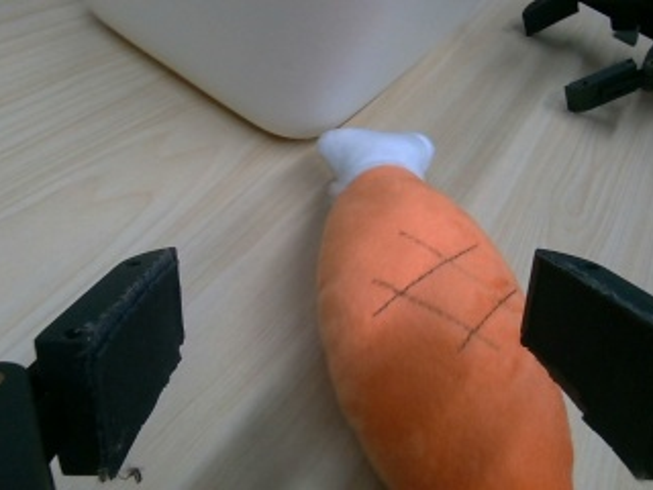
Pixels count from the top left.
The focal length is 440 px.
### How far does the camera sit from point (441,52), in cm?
31.6

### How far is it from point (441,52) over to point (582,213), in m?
0.149

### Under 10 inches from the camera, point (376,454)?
yep

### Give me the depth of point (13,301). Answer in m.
0.148

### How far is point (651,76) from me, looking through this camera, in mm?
278

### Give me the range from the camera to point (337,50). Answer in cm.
17.7

